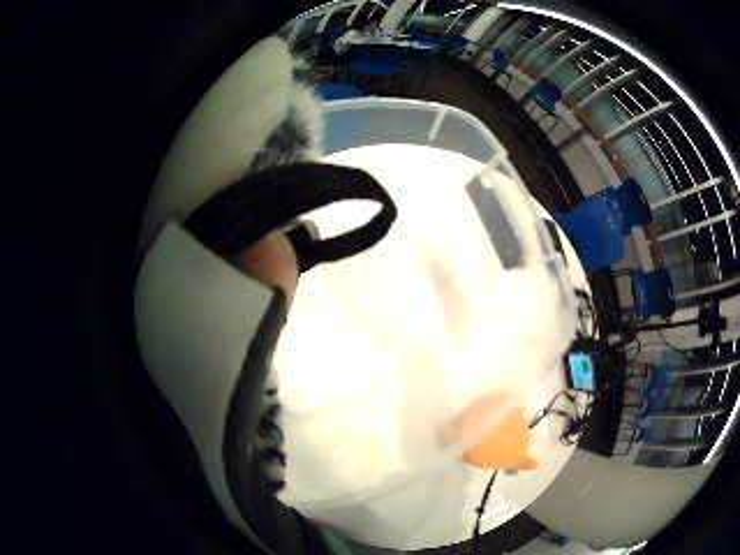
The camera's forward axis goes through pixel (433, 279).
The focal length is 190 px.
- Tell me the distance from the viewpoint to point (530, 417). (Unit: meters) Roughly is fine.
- approx. 0.32 meters
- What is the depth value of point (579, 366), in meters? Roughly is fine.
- approx. 0.33 meters
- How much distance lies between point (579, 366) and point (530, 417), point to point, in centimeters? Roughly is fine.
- approx. 16 centimeters
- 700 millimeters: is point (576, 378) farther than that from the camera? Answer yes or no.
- no
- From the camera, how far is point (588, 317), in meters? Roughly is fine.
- approx. 0.47 meters
